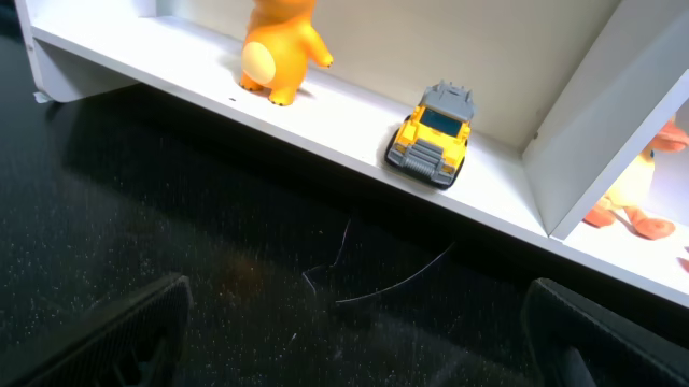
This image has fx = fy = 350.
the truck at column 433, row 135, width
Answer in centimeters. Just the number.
5.5

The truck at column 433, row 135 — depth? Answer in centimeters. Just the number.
27.8

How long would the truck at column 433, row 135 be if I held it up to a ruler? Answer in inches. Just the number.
3.5

